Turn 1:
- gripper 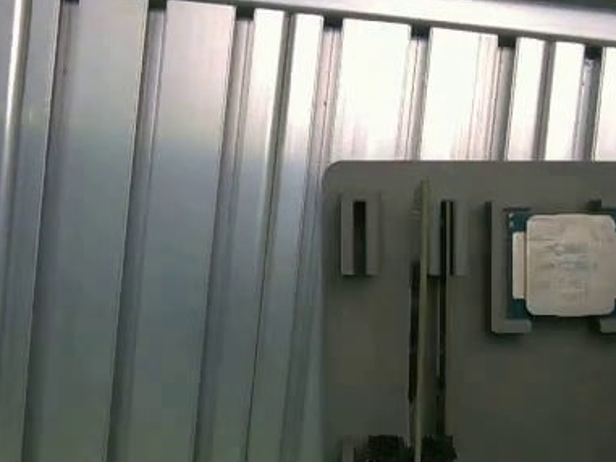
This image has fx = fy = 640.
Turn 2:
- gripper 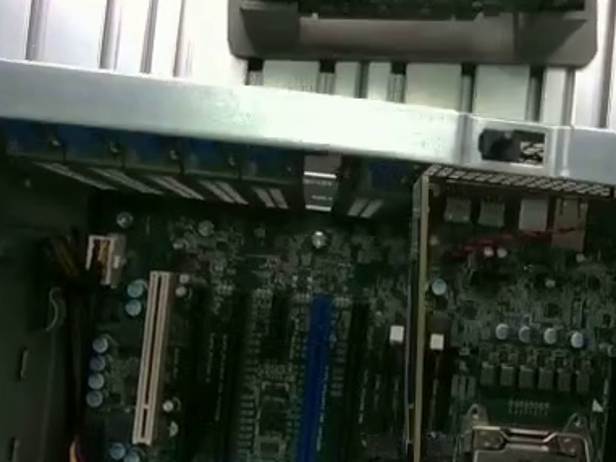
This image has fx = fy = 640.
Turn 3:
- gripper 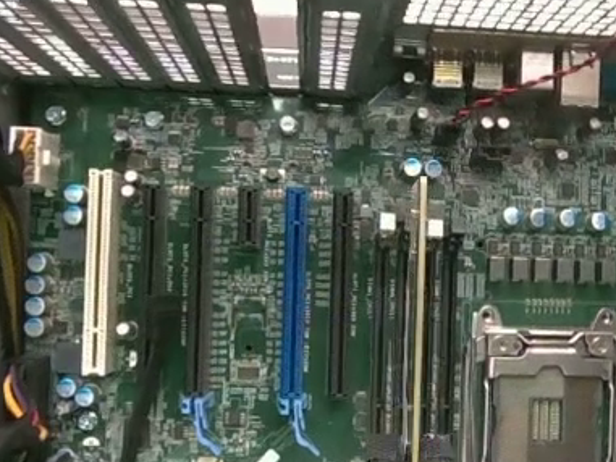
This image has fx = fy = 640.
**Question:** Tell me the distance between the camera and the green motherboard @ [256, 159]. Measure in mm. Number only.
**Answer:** 290

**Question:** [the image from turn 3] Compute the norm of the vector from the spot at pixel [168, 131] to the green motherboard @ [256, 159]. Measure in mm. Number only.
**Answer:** 40

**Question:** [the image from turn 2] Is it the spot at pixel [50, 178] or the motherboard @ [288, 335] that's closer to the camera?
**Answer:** spot at pixel [50, 178]

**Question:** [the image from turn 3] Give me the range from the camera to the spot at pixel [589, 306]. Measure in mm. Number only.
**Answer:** 284

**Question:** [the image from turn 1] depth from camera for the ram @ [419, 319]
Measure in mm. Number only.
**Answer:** 273

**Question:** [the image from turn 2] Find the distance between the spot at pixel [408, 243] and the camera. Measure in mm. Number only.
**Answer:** 338

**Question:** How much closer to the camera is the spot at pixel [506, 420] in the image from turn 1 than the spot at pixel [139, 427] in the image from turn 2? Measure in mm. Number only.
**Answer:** 45

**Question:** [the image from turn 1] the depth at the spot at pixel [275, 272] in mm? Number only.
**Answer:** 293

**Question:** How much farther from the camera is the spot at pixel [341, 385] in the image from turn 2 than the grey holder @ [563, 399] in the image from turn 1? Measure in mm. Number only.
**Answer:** 59

